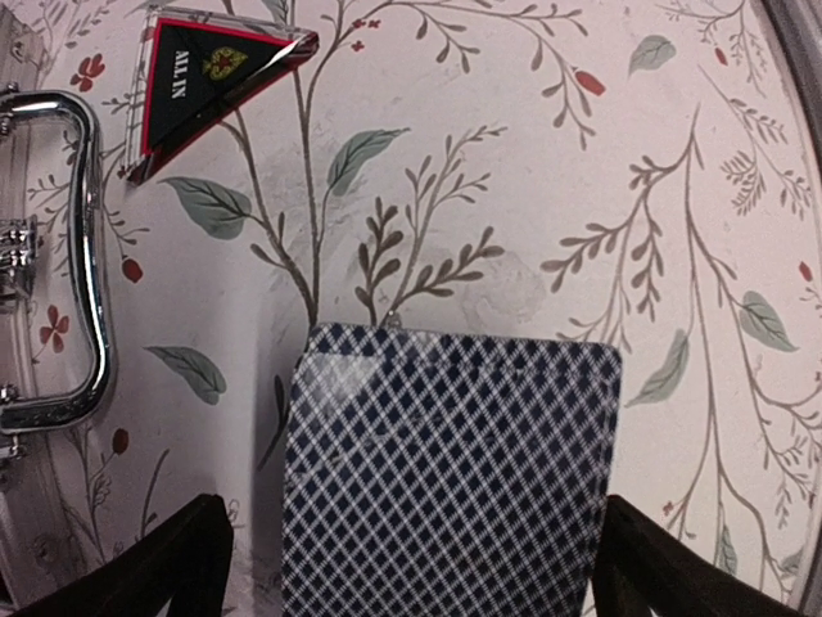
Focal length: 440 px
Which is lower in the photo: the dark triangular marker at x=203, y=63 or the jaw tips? The jaw tips.
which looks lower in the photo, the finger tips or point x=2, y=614 Point x=2, y=614.
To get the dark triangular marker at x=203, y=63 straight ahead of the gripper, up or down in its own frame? Up.
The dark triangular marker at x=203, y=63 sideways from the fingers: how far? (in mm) Left 63 mm.
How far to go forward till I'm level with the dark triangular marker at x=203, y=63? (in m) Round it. 0.07 m.
